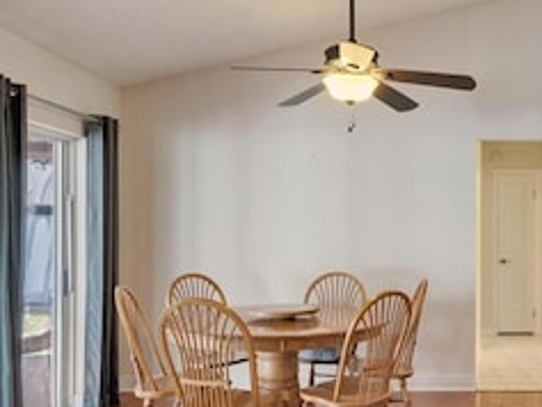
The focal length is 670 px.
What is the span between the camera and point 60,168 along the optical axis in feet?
18.4

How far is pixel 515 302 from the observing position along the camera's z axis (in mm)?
8298

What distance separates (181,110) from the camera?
20.3ft

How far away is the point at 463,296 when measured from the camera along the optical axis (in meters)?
5.58

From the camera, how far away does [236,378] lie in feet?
19.3

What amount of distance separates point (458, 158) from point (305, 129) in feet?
4.47

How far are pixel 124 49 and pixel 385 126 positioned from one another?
2.13m

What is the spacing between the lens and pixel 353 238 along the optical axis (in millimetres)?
5797

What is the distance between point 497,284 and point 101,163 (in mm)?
5208

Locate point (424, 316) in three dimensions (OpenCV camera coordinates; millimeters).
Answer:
(1350, 992, 5674)

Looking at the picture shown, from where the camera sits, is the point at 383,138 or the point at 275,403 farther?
the point at 383,138

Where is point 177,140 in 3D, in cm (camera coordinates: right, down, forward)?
(-75, -53, 618)

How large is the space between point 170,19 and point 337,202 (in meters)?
2.02

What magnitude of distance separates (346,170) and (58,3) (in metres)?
2.58

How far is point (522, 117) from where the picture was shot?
5.57 m

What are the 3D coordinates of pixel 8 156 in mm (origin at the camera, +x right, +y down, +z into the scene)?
(-1430, -252, 4233)

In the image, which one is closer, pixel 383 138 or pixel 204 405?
pixel 204 405

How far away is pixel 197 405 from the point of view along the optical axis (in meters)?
3.51

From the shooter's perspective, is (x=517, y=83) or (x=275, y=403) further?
(x=517, y=83)

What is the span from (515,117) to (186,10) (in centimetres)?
284

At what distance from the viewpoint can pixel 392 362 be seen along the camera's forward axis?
12.3 ft
